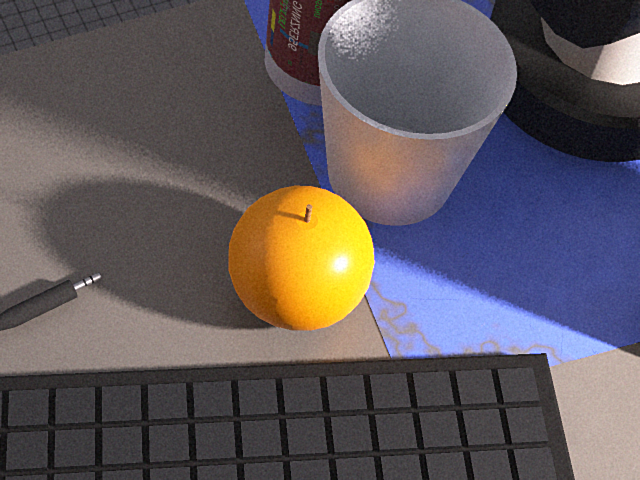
Input: pixel (241, 159) vs pixel (343, 419), which is further away
Format: JSON
Output: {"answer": "pixel (241, 159)"}
Input: What's the range from the camera to the cup near (412, 91)? In mm, please. Format: JSON
Output: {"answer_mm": 610}
Input: Camera distance of the plug near (43, 302)? In mm, please. Format: JSON
Output: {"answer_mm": 546}
Input: how far away is pixel (385, 78) from the camera in this shot
In mm, please. Format: JSON
Output: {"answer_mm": 604}
Input: Tell me if pixel (450, 306) is nearer to the camera than 280 mm. Format: JSON
Output: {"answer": false}
Input: How far does the camera sit from pixel (92, 171)? In mm, please. Format: JSON
Output: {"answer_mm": 598}
